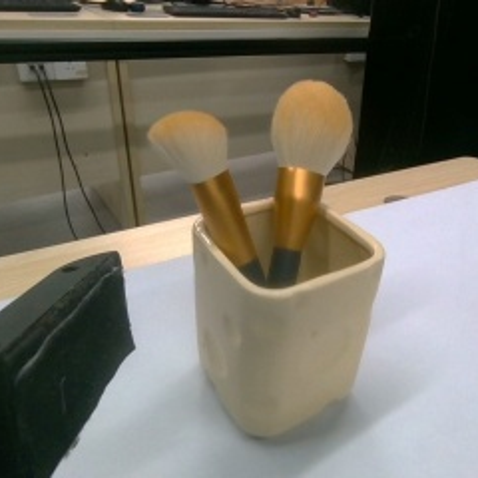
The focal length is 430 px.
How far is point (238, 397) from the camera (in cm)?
22.8
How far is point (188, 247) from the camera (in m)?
0.435
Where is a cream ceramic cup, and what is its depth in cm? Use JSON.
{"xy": [279, 335], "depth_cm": 19.5}
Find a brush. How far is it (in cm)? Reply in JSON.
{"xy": [190, 134], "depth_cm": 18.7}
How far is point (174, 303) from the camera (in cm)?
33.4
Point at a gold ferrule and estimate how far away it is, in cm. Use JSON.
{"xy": [301, 182], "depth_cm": 23.9}
